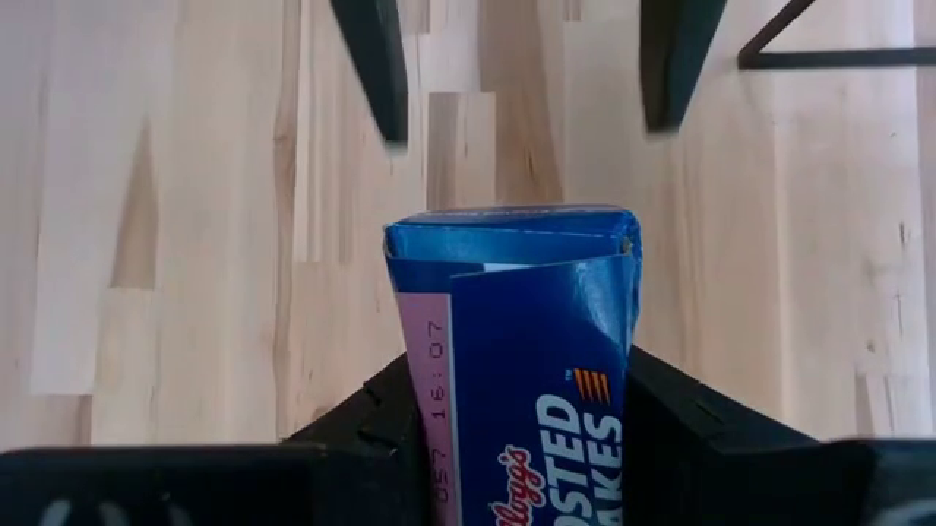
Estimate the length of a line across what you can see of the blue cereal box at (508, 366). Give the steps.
Physical span ≈ 3.0 cm
Opposite edges: (410, 366), (625, 366)
Span in the image = 625 - 410 = 215 px
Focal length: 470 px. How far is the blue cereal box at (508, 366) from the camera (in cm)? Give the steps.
Depth = focal length × physical span / span in the image = 470 × 3.0 / 215 = 6.6 cm
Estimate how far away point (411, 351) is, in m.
0.068
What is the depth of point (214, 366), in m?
0.308
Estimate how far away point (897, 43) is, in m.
0.301
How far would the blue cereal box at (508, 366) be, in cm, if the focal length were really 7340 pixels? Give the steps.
Depth = focal length × physical span / span in the image = 7340 × 3.0 / 215 = 102.4 cm
